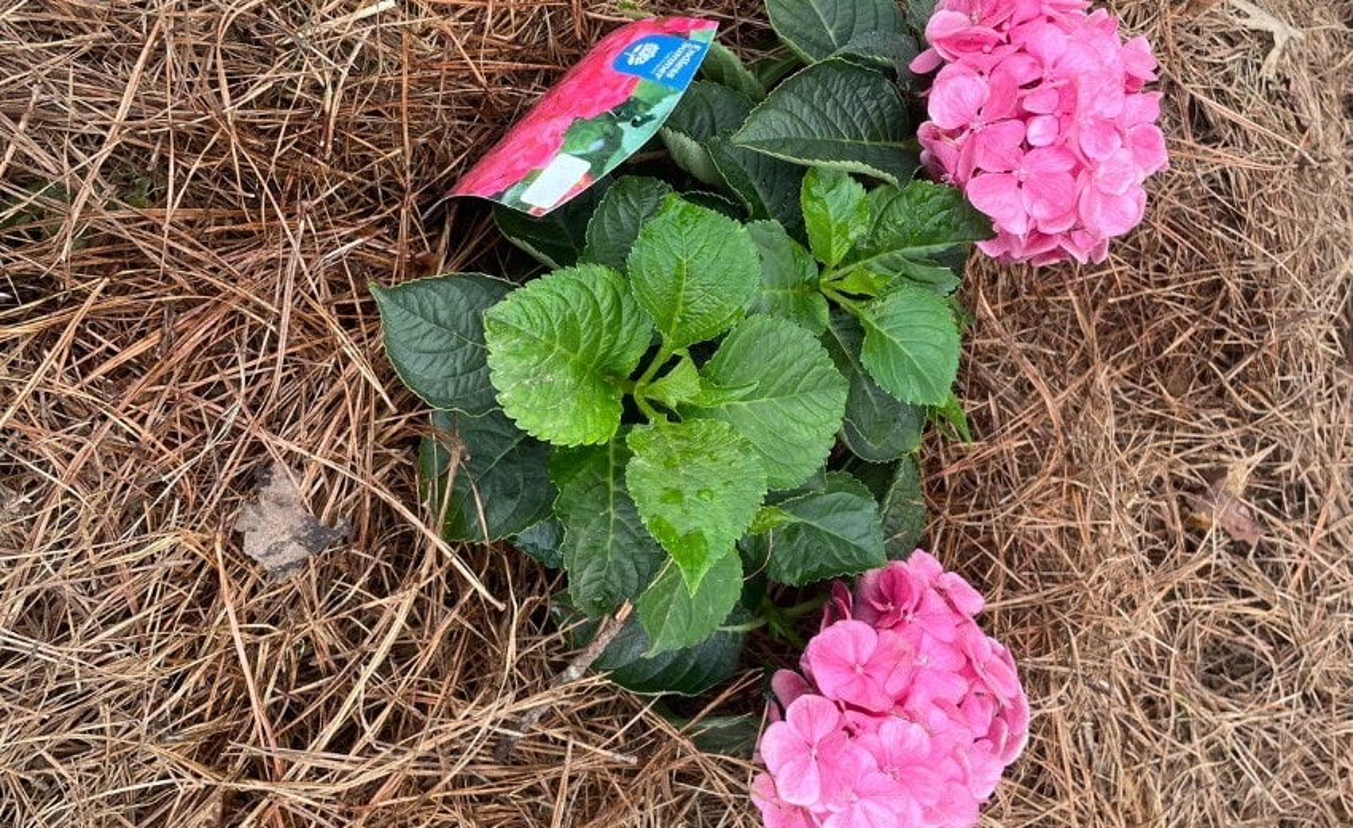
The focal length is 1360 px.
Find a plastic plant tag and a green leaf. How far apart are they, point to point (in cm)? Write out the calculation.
Plastic plant tag: at (594, 117), depth ~ 68.7 cm
Green leaf: at (602, 529), depth ~ 67.0 cm
Offset across the image ~ 20.6 cm
Depth offset = 68.7 - 67.0 = 1.7 cm
Straight-line distance = sqrt(offset across the image**2 + depth offset**2) = sqrt(20.6**2 + 1.7**2) = 20.7 cm
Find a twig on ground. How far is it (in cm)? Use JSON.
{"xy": [564, 679], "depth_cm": 74.0}
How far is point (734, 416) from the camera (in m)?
0.662
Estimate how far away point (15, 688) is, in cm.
66.2
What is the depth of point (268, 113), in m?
0.712
